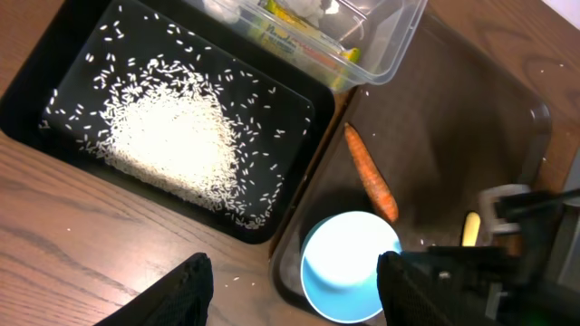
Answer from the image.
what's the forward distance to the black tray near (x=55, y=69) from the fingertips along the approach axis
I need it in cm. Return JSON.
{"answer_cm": 21.8}
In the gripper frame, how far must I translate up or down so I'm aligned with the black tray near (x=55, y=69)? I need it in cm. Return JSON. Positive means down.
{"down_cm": -3.0}
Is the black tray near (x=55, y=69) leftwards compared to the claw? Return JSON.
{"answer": true}
